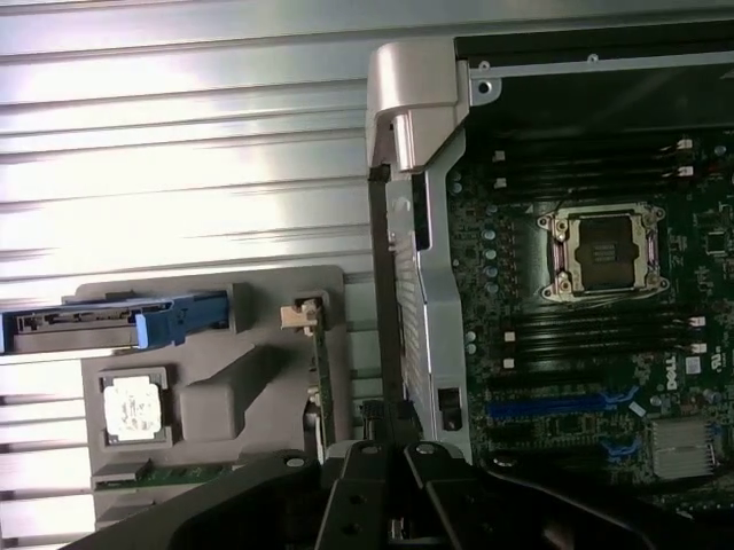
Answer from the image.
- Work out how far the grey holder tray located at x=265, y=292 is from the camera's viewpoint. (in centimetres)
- Around 36.4 centimetres.
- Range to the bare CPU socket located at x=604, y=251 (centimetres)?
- About 35.4 centimetres from the camera.
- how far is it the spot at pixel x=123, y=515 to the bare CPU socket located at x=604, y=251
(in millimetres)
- Estimated: 434 millimetres.
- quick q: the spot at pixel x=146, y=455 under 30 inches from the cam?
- yes
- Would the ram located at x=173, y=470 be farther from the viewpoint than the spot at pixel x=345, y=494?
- yes
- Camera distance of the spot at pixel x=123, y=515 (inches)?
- Looks like 13.9 inches.
